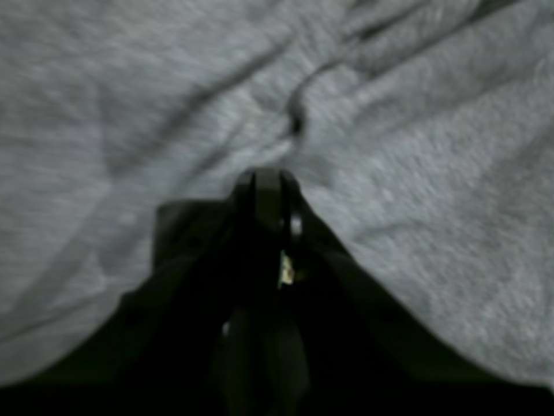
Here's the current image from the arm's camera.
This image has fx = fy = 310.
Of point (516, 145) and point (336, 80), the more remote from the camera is point (516, 145).
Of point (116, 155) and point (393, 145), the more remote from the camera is point (393, 145).
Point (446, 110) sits 0.147 metres from the camera.
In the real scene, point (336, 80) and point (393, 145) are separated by 0.038 metres, point to point.
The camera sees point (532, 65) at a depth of 0.151 metres.
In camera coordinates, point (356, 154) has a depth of 0.138 metres.
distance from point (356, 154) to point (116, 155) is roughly 0.099 metres
